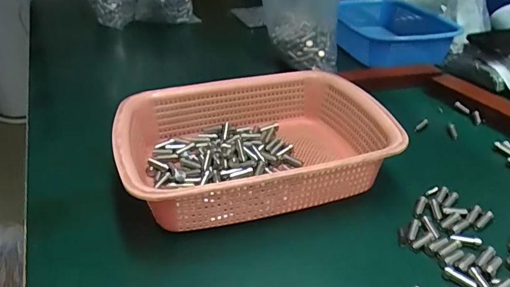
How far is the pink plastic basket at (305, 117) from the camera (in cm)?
49.0
